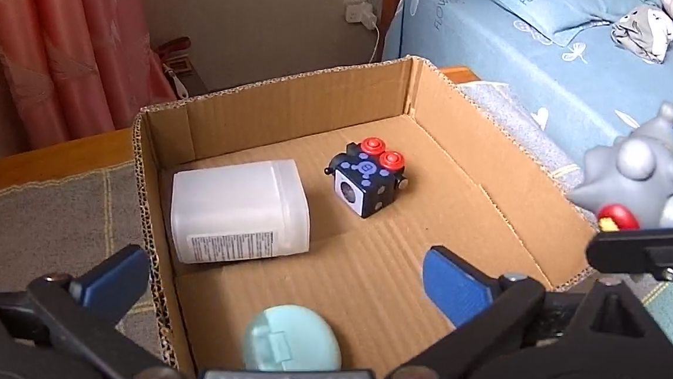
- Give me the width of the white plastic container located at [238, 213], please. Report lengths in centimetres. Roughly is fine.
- around 8 cm
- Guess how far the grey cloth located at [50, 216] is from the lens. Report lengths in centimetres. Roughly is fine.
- around 32 cm
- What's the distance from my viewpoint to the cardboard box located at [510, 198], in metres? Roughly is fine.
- around 0.29 m
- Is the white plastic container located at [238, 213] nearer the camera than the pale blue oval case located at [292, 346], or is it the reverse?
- the pale blue oval case
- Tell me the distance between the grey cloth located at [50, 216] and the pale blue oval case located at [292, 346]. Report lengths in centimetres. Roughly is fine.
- around 23 cm
